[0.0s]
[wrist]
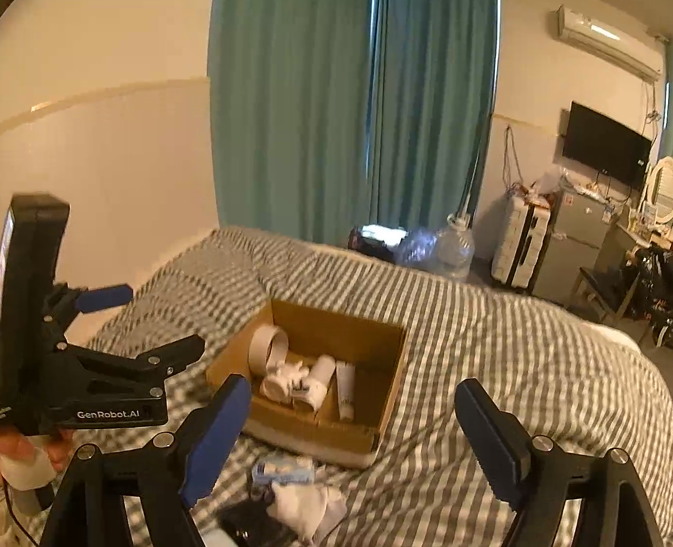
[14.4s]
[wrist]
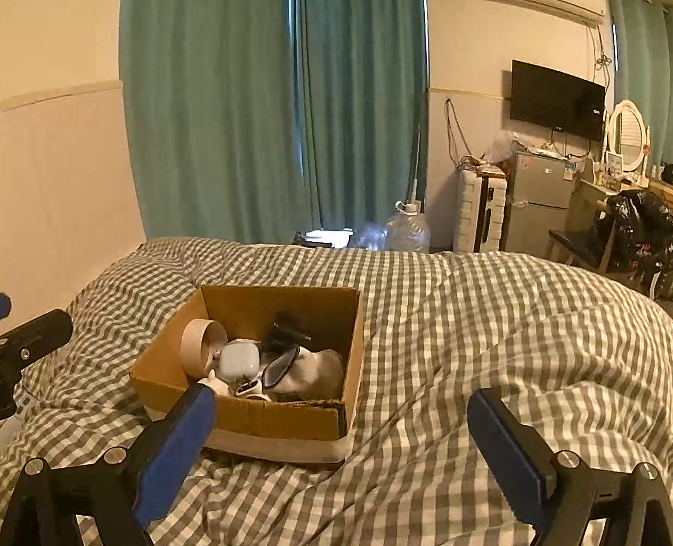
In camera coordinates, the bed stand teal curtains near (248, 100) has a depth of 156 centimeters.
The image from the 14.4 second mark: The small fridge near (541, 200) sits 169 centimeters from the camera.
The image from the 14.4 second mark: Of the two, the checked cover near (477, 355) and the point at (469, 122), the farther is the point at (469, 122).
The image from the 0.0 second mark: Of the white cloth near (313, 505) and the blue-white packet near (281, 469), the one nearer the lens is the white cloth.
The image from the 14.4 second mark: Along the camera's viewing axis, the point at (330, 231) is 259 centimeters out.
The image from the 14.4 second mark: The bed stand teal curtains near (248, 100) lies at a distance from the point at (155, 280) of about 140 centimeters.
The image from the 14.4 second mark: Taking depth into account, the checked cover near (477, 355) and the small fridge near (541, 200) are 180 centimeters apart.
